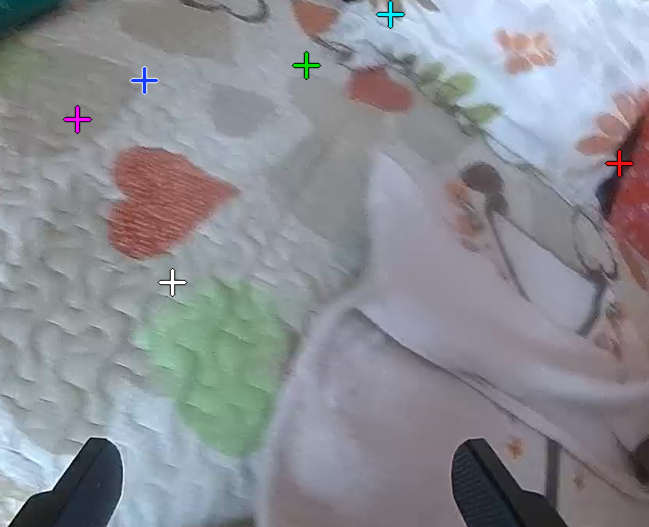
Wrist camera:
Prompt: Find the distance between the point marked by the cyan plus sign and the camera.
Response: 20.5 inches

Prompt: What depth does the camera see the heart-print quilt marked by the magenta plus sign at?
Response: 11.2 inches

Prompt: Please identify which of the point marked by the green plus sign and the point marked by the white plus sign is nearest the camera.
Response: The point marked by the white plus sign

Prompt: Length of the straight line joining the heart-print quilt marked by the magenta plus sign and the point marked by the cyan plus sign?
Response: 15.6 inches

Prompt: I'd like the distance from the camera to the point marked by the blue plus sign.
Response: 13.3 inches

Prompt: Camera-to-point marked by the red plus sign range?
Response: 24.8 inches

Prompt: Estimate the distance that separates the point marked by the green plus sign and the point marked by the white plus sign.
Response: 11.9 inches

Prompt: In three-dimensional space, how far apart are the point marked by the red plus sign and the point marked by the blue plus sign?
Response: 26.1 inches

